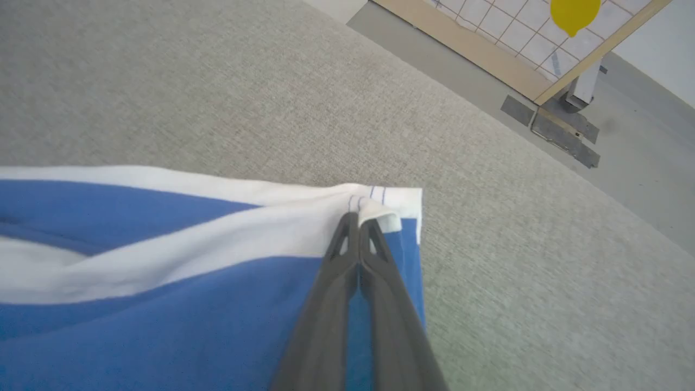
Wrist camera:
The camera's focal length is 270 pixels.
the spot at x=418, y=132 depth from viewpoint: 5.5 inches
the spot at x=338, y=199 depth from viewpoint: 4.4 inches
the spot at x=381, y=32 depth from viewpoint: 25.0 inches
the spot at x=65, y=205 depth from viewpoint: 3.6 inches
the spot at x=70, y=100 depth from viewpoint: 4.6 inches
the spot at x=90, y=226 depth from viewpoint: 3.6 inches
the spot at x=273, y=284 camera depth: 3.8 inches
